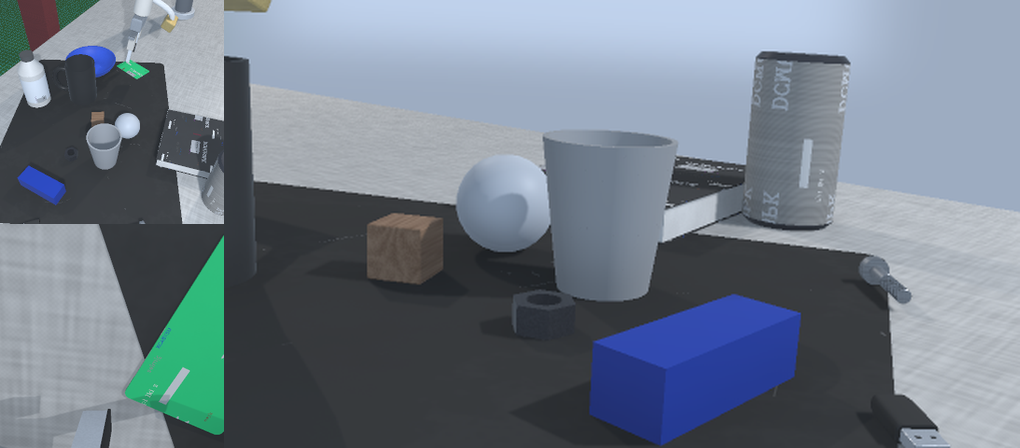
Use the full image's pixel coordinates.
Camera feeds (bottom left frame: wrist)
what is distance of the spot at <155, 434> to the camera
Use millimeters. Close to 173 mm.
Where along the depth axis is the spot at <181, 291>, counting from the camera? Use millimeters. The camera is 137 mm from the spot at <181, 291>.
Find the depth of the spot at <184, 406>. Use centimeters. The spot at <184, 406> sits about 16.2 cm away.
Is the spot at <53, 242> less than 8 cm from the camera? no
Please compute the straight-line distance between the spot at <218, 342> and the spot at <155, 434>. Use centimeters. Roughly 6.0 cm in a straight line.
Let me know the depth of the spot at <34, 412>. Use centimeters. Looks like 17.2 cm.
